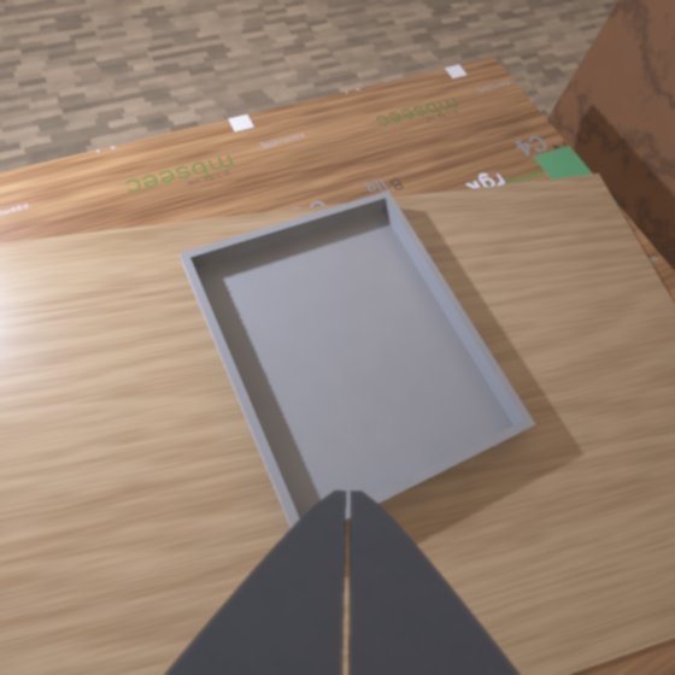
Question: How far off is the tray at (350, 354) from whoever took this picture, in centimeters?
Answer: About 39.7 cm from the camera.

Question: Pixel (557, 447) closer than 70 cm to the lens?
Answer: Yes

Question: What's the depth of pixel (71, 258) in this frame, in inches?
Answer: Roughly 16.1 in.

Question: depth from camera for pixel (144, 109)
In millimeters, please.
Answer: The camera is 1359 mm from pixel (144, 109).

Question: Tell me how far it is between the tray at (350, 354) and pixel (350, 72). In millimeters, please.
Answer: Best guess: 1386 mm.

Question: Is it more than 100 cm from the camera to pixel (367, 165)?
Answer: No

